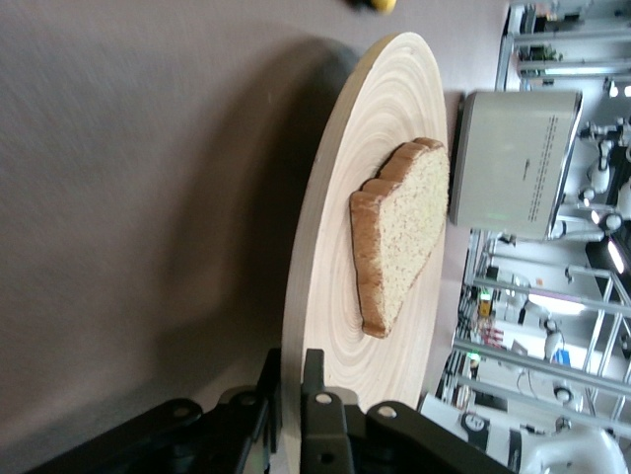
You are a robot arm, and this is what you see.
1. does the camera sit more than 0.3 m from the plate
No
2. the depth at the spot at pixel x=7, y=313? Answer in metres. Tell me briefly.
0.093 m from the camera.
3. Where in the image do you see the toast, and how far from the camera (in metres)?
x=398, y=231, 0.238 m
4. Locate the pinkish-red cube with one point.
This photo doesn't show any pinkish-red cube.
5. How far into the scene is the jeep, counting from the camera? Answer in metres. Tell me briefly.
No jeep in view, so I can't say.
